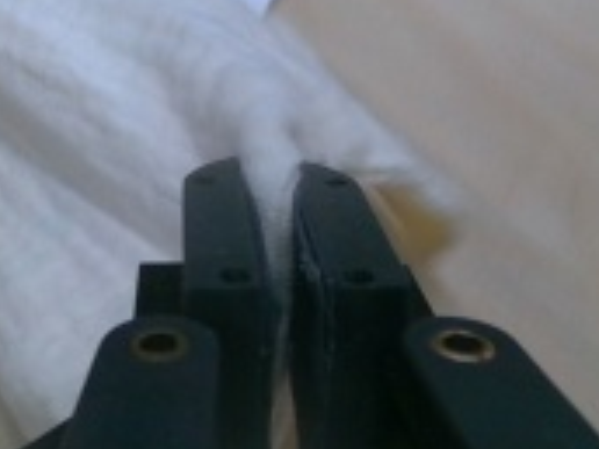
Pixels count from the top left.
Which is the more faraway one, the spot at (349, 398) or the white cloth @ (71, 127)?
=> The white cloth @ (71, 127) lies farther out.
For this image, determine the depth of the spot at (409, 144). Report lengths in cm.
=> Around 20.0cm.
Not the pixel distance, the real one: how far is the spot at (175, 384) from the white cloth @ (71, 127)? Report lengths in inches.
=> Best guess: 4.0in.
